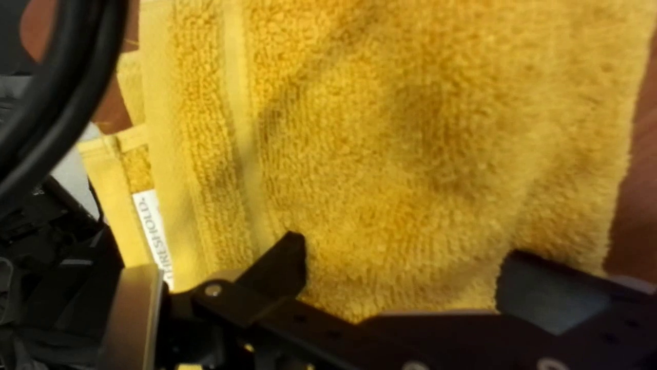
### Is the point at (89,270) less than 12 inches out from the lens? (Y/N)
N

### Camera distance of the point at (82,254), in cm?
Approximately 79.0 centimeters.

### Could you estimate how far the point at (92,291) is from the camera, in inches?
It's about 28.3 inches away.

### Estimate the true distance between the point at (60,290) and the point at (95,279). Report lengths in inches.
~2.4 inches

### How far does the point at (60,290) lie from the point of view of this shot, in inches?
It's about 28.5 inches away.

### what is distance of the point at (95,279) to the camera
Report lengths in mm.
The point at (95,279) sits about 740 millimeters away.

